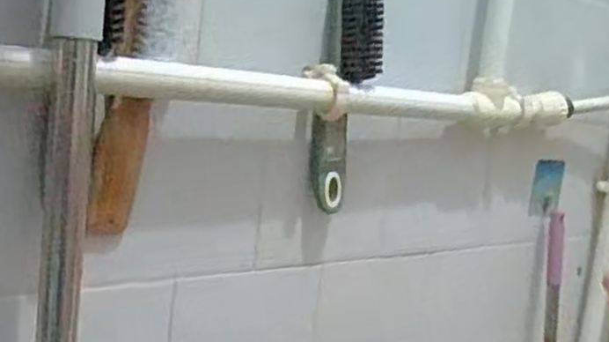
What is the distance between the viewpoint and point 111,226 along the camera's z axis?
0.523m

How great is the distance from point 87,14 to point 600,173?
0.728m

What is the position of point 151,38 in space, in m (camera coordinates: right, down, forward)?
(-0.106, -0.092, 0.495)

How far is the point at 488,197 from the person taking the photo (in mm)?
803

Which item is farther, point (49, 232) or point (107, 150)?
point (107, 150)

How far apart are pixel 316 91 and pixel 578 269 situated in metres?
0.563

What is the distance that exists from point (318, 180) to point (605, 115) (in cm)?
49.5

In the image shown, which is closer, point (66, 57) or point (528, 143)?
point (66, 57)

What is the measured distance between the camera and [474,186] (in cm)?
78.4

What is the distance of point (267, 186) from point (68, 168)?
0.206m

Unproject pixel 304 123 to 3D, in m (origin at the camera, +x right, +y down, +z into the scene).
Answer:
(0.000, -0.041, 0.616)

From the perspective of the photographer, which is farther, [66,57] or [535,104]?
[535,104]

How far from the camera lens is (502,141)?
779 mm

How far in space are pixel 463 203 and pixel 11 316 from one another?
47.4 centimetres

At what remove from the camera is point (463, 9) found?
718mm

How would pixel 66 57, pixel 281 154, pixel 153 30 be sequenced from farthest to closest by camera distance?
pixel 281 154 → pixel 153 30 → pixel 66 57

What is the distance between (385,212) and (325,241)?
0.264ft

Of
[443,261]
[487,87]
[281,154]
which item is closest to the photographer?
[281,154]

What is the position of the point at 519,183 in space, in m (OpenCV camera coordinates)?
(0.256, 0.015, 0.833)

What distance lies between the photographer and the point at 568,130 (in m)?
0.932

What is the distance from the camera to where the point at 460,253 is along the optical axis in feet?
2.614

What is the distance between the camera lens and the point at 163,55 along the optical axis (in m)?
0.501

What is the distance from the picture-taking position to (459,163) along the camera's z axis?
0.757 metres
